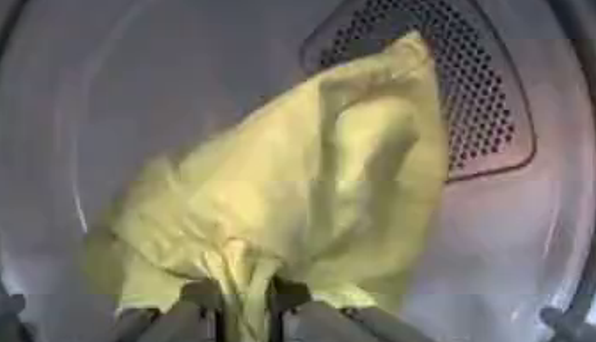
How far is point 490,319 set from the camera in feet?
1.99

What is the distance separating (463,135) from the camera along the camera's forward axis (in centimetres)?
60.1

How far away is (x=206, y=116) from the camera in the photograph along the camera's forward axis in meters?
0.61

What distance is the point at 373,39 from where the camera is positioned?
59.6 centimetres

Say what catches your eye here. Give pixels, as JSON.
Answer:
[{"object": "crumpled yellow-green clothes", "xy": [295, 197]}]
